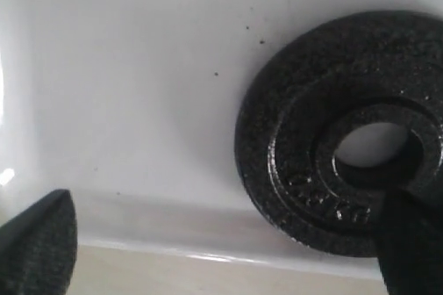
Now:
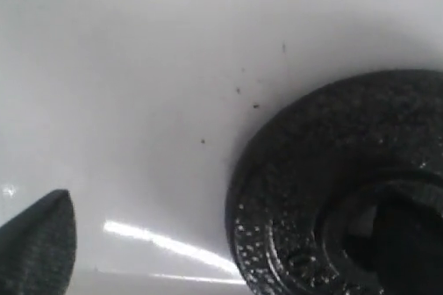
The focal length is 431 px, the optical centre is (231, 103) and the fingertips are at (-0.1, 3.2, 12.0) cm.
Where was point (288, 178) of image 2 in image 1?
[287, 103]
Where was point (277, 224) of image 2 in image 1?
[278, 148]
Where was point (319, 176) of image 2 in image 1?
[316, 101]
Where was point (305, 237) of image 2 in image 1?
[302, 160]
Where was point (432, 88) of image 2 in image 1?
[407, 21]
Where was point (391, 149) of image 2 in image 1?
[374, 78]
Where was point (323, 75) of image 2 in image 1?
[320, 14]
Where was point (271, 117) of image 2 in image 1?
[275, 52]
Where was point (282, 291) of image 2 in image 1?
[282, 208]
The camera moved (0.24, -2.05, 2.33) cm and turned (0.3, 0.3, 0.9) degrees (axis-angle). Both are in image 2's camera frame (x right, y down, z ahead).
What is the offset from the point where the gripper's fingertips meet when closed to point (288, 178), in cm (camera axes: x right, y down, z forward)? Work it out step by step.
Match in image 1: (287, 103)
Lens distortion: small
With the camera's turn undone = (287, 103) rotated by (-0.3, -0.3, -0.9) degrees = (285, 104)
Disparity in y = 104 - 178 = -74 px
Pixels from centre = 104 - 103 = 1 px
Depth = (focal length * move down - pixels from centre * move ahead) / disparity = (431 * (-2.05) - 1 * 2.33) / (-74) = (-883.55 - 2.33) / (-74) = -885.88 / (-74) = 12.0 cm
Right of the camera = (x - centre x) * depth / focal length = (288 - 231) * 12.0 / 431 = 1.6 cm
Down from the camera = (y - centre y) * depth / focal length = (178 - 103) * 12.0 / 431 = 2.1 cm
From the fingertips = (right, down, depth) - fingertips = (1.6, 2.1, 12.0) - (-0.1, 3.2, 12.0) = (1.7, -1.1, 0.0) cm
If I closed now, would that point be between the fingertips? maybe
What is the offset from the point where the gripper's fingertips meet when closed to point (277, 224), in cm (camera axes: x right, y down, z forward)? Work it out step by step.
Match in image 1: (278, 148)
Lens distortion: small
With the camera's turn undone = (278, 148) rotated by (-0.3, -0.3, -0.9) degrees = (276, 150)
Disparity in y = 150 - 224 = -74 px
Pixels from centre = 150 - 103 = 47 px
Depth = (focal length * move down - pixels from centre * move ahead) / disparity = (431 * (-2.05) - 47 * 2.33) / (-74) = (-883.55 - 109.51) / (-74) = -993.06 / (-74) = 13.4 cm
Right of the camera = (x - centre x) * depth / focal length = (277 - 231) * 13.4 / 431 = 1.4 cm
Down from the camera = (y - centre y) * depth / focal length = (224 - 103) * 13.4 / 431 = 3.8 cm
From the fingertips = (right, down, depth) - fingertips = (1.4, 3.8, 13.4) - (-0.1, 3.2, 12.0) = (1.5, 0.6, 1.4) cm
If I closed now, would that point be between the fingertips? maybe
